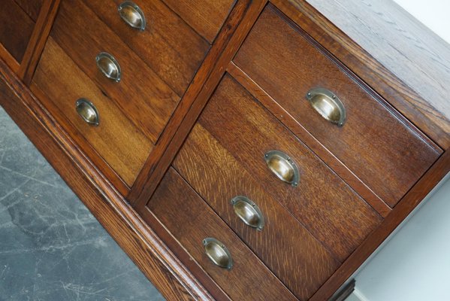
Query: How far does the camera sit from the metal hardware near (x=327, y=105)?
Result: 1.83 meters
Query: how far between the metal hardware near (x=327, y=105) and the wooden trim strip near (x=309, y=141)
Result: 0.09 meters
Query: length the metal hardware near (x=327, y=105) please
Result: 0.09 meters
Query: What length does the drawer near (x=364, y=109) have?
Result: 0.42 meters
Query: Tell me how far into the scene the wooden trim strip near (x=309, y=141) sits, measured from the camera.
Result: 1.88 meters
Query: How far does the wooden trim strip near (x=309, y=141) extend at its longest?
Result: 0.42 meters
